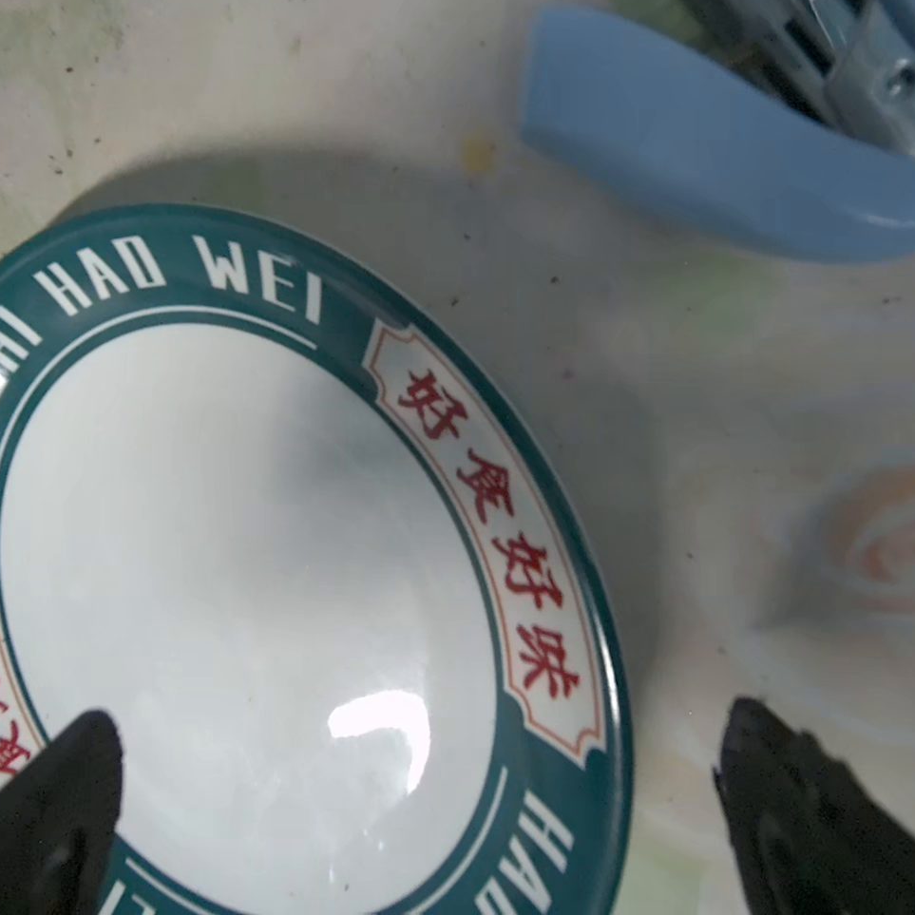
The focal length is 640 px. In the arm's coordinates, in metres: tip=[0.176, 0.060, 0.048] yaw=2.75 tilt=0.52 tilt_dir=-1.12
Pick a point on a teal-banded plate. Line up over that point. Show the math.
Teal-banded plate: pixel (239, 532)
Spot straight below the gripper: (469, 628)
Error right in the picture: about -0.055 m
Error up in the picture: about 0.008 m
Picture right, in the arm's axes = (cos(yaw), sin(yaw)) = (cos(2.75), sin(2.75)) = (-0.924, 0.382)
Picture up, in the arm's axes = (-sin(yaw), cos(yaw)) = (-0.382, -0.924)
Move = error right * picture right + error up * picture up = -0.055 * (-0.924, 0.382) + 0.008 * (-0.382, -0.924) = (0.048, -0.028) m
New position = tip + move = (0.176, 0.060) + (0.048, -0.028) = (0.224, 0.032) m
Distance to move = sqrt(0.048^2 + (-0.028)^2) = 0.056 m
Lined up already (within 0.02 m)? 0.056 >= 0.02, so no
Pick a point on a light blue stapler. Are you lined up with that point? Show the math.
Light blue stapler: pixel (804, 137)
Spot straight below the gripper: (469, 628)
Error right in the picture: about 0.049 m
Error up in the picture: about 0.079 m
Picture right, in the arm's axes = (cos(yaw), sin(yaw)) = (cos(2.75), sin(2.75)) = (-0.924, 0.382)
Picture up, in the arm's axes = (-sin(yaw), cos(yaw)) = (-0.382, -0.924)
Move = error right * picture right + error up * picture up = 0.049 * (-0.924, 0.382) + 0.079 * (-0.382, -0.924) = (-0.075, -0.054) m
New position = tip + move = (0.176, 0.060) + (-0.075, -0.054) = (0.101, 0.006) m
Distance to move = sqrt((-0.075)^2 + (-0.054)^2) = 0.092 m
Lined up (within 0.02 m)? 0.092 >= 0.02, so no
